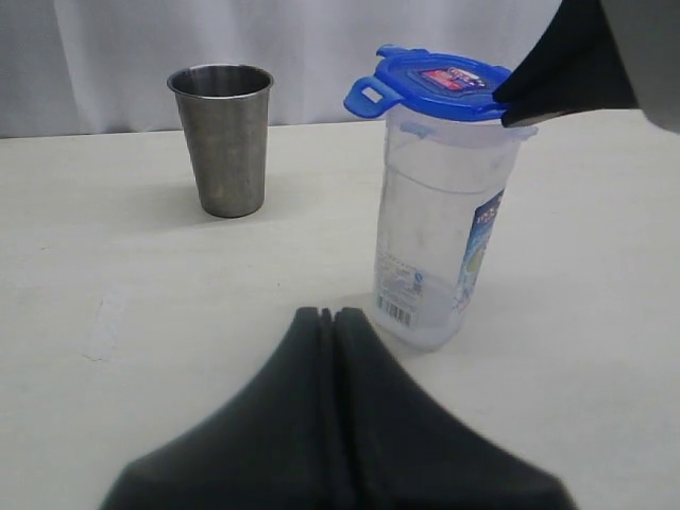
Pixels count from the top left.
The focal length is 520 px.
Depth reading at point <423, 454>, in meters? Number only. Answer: 0.061
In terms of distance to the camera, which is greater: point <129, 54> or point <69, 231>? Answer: point <129, 54>
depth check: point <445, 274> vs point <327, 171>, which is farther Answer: point <327, 171>
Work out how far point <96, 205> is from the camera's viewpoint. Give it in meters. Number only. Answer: 0.518
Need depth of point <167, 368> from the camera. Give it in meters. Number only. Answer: 0.352
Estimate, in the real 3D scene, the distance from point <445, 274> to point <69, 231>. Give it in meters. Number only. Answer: 0.347
